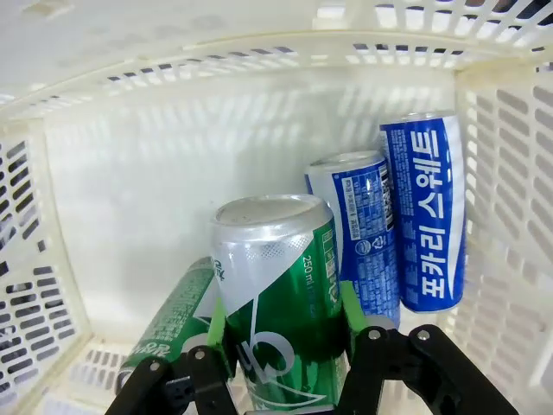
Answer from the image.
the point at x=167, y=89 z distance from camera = 21.2 centimetres
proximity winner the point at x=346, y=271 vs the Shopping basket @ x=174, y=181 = the point at x=346, y=271
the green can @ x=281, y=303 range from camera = 10.7 centimetres
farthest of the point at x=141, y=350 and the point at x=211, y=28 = the point at x=141, y=350
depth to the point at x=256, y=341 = 11.3 centimetres
